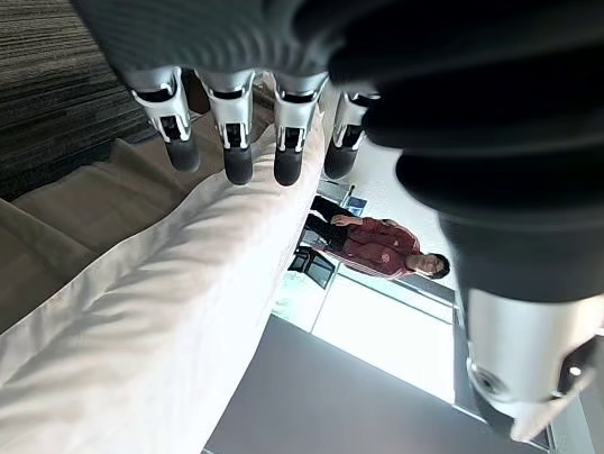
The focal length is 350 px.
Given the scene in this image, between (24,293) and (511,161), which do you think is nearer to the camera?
(511,161)

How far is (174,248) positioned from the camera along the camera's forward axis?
50.1cm

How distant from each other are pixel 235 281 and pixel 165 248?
13.8 cm

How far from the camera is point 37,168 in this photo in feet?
2.573

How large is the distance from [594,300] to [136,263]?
476 mm

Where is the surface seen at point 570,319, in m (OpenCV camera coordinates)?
(0.055, 0.019, 0.073)

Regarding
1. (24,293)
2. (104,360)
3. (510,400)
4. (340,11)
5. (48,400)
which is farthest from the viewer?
(24,293)

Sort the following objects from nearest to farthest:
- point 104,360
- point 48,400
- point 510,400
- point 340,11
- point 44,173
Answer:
point 340,11
point 510,400
point 48,400
point 104,360
point 44,173

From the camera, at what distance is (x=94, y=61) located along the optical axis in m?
0.825

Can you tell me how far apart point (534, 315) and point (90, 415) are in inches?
16.76

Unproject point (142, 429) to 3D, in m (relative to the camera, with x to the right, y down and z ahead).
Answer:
(-0.205, 0.260, 0.425)

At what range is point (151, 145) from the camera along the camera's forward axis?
70.3cm

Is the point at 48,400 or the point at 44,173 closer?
the point at 48,400

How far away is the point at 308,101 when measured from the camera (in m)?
0.132

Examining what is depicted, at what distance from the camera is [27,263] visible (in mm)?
432

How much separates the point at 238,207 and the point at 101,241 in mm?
228

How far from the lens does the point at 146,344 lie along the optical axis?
0.418 meters

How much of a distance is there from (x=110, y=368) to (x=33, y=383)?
7.4cm

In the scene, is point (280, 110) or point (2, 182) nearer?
point (280, 110)

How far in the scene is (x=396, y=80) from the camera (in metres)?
0.065

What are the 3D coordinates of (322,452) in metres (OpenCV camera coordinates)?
(0.120, 1.297, 1.939)

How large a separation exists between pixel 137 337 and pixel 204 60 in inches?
16.41

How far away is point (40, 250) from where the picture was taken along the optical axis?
44.1cm
